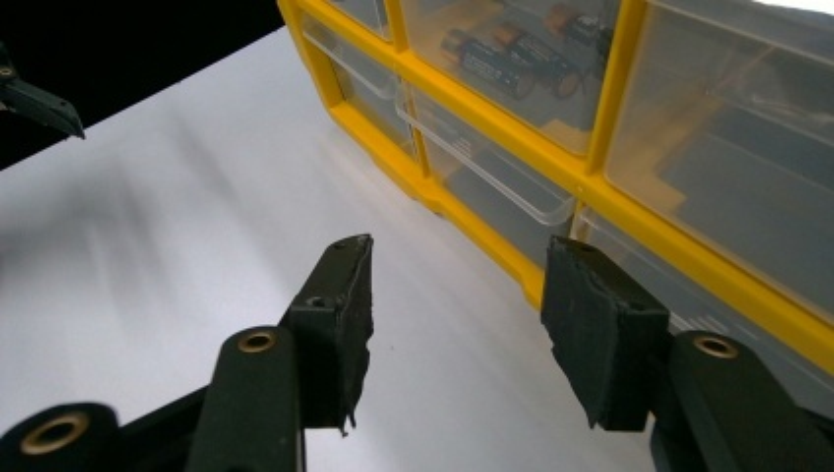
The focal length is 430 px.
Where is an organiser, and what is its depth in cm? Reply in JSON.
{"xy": [699, 309], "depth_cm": 14.3}
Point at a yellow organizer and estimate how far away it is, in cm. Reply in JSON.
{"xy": [583, 128], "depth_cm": 15.2}
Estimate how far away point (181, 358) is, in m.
0.279
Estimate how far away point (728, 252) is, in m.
0.129
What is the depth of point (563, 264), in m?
0.093
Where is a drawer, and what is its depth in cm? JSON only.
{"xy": [484, 166], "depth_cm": 20.5}
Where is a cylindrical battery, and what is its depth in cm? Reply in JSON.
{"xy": [473, 54], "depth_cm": 17.8}
